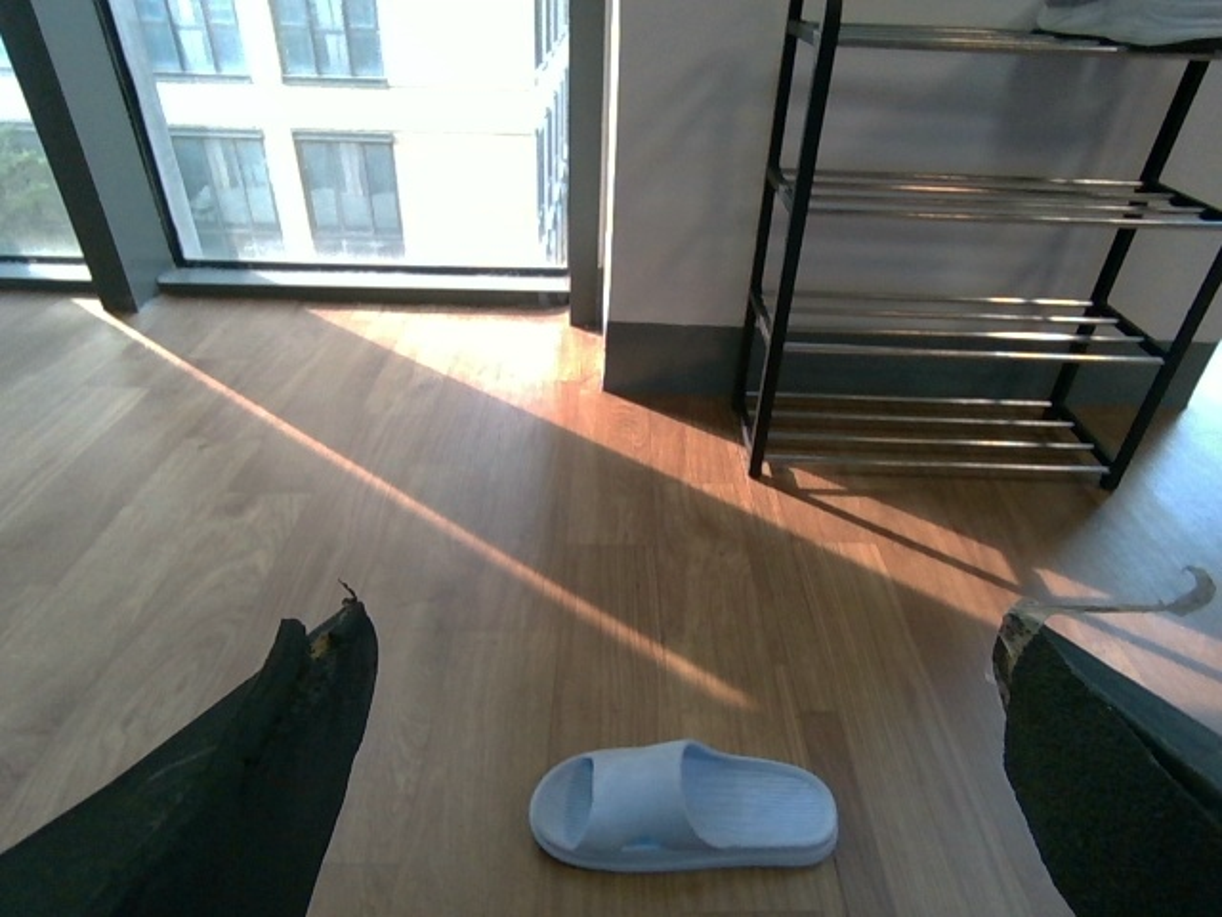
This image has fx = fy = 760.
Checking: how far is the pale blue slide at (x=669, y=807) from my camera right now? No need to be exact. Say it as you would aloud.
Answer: fifty-seven centimetres
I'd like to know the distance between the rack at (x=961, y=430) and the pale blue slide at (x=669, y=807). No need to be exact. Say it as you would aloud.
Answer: eighty-one centimetres
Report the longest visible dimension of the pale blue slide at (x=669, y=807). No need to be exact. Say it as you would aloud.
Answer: twenty-four centimetres
